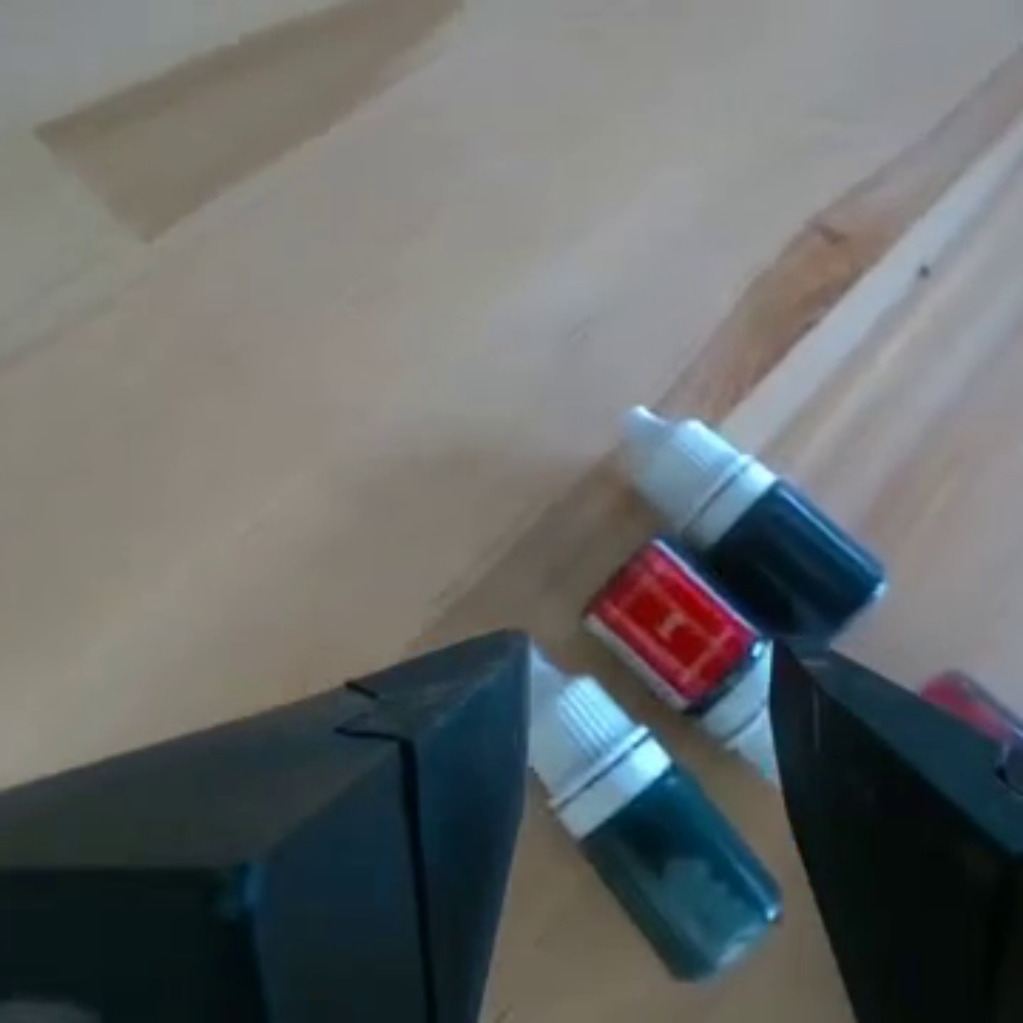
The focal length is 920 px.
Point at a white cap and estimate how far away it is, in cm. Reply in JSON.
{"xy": [691, 473], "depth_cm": 14.4}
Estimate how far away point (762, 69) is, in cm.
20.4
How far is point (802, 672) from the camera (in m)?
0.094
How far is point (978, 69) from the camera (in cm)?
21.8
